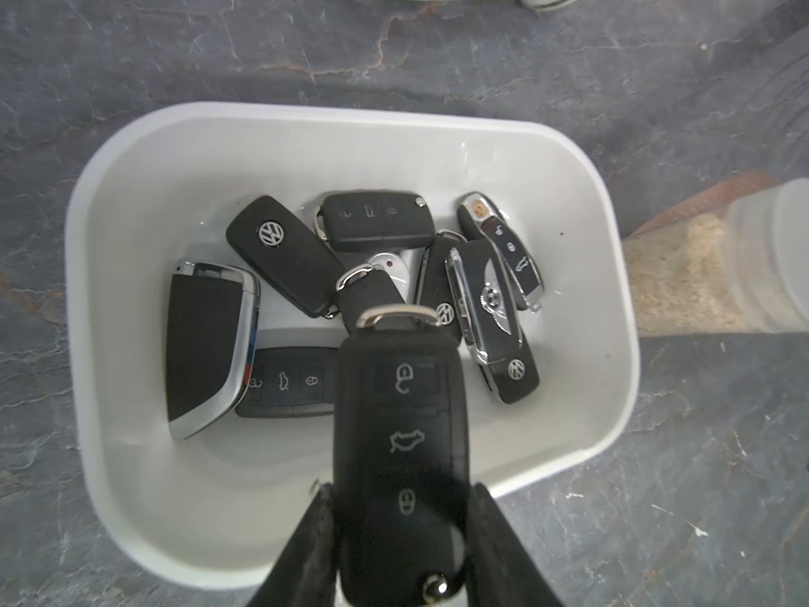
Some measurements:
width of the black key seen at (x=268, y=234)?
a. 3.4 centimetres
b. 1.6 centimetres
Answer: a
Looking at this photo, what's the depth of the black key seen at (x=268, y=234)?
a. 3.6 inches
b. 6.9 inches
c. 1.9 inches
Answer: b
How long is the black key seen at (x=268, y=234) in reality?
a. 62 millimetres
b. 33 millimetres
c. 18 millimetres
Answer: a
